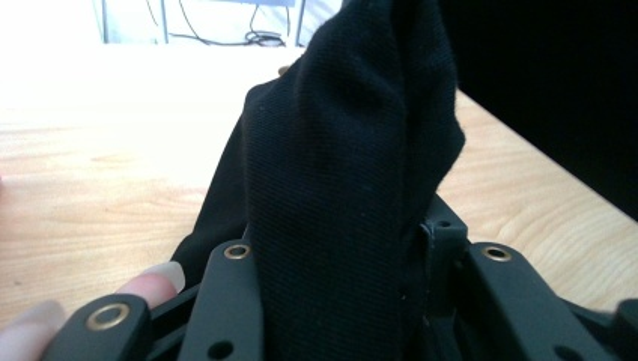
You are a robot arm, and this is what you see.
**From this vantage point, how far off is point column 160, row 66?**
36.7 cm

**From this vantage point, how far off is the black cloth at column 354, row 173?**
5.4 cm

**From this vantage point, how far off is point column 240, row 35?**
203.6 cm

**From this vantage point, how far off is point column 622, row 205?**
87.0 cm

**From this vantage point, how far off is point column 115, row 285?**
18.7 cm

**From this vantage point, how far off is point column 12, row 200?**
21.2 cm

